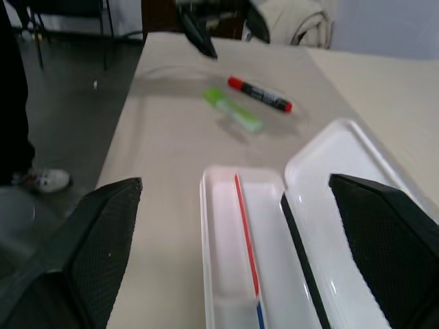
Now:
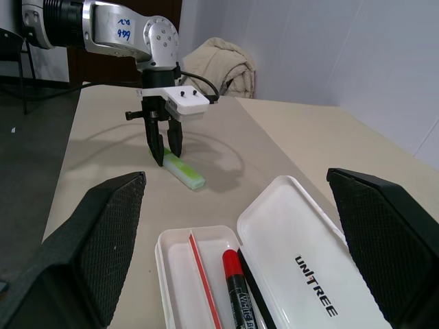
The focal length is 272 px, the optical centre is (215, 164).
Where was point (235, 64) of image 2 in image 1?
[310, 13]
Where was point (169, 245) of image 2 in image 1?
[214, 182]
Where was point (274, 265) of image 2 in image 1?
[320, 212]
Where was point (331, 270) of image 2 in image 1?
hidden
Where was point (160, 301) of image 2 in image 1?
[200, 228]
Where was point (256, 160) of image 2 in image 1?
[318, 112]
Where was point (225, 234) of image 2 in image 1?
[271, 180]
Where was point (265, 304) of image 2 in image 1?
[303, 247]
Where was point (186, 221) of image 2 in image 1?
[235, 163]
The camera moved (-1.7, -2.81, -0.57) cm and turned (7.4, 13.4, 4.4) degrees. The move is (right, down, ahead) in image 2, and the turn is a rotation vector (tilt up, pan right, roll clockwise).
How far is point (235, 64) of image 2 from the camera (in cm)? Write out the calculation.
In image 1: (310, 13)
Lens distortion: small
With the camera's turn undone = (310, 13) rotated by (-7.4, -13.4, -4.4) degrees = (230, 58)
Disparity in y = 58 - 64 = -6 px, too small to triangulate
Depth by eye ≈ 122.9 cm
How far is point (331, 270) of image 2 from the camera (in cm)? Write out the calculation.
In image 1: hidden, so can't triangulate
Depth by eye ≈ 23.4 cm
